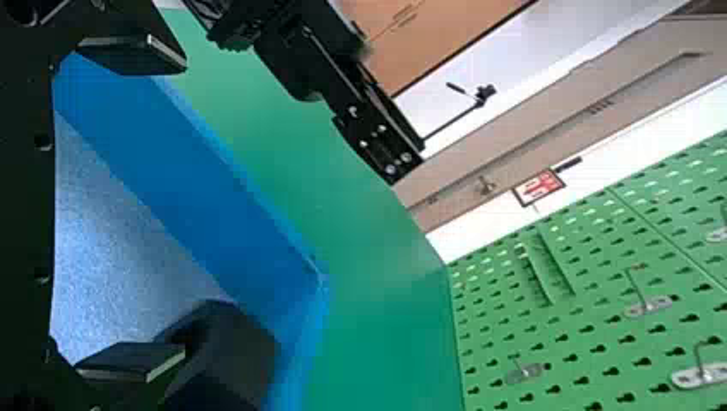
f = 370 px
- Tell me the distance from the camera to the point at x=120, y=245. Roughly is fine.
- 31 cm
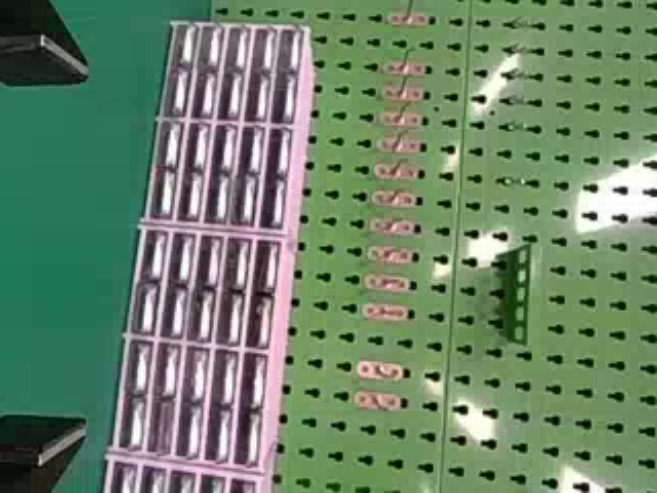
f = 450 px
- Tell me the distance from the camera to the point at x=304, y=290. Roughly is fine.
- 76 cm
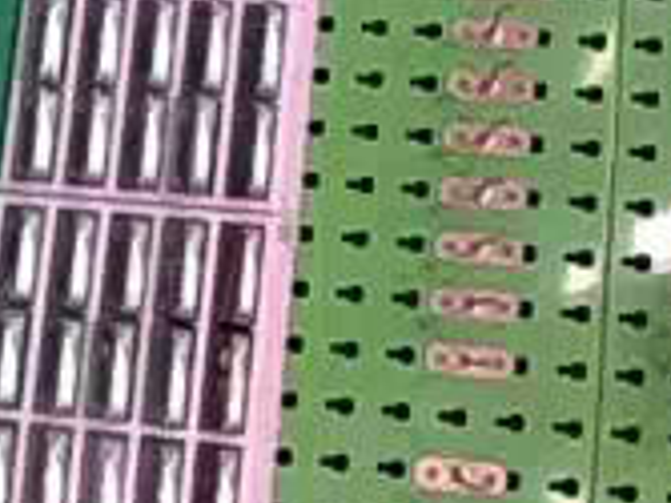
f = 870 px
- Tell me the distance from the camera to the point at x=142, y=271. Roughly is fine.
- 63 cm
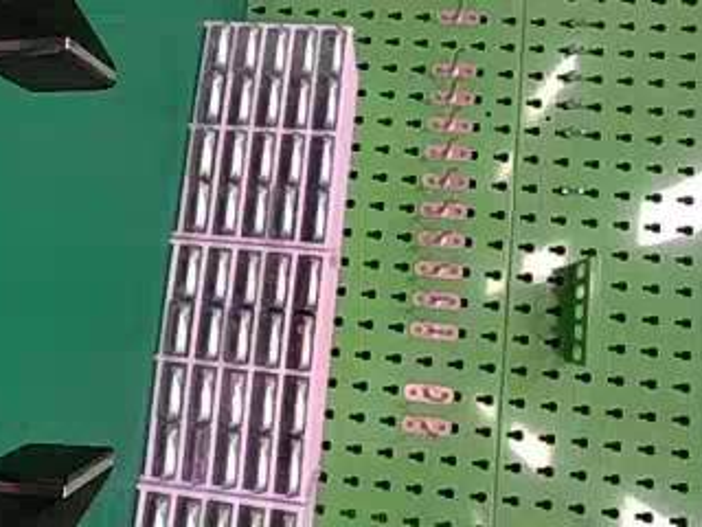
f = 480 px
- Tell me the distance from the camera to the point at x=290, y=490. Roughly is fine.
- 60 cm
